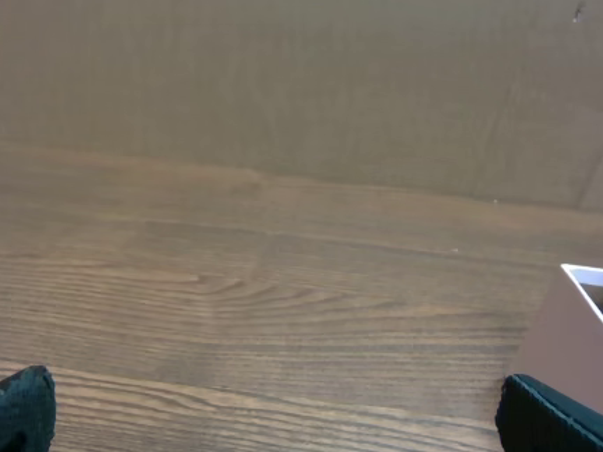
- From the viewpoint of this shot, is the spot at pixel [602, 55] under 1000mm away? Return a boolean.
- true
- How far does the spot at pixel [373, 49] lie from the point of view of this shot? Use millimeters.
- 534mm
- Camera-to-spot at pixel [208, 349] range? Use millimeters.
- 326mm
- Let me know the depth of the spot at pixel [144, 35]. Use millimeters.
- 529mm
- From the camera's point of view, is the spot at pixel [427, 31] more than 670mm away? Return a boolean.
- false
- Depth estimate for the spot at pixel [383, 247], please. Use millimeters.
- 477mm
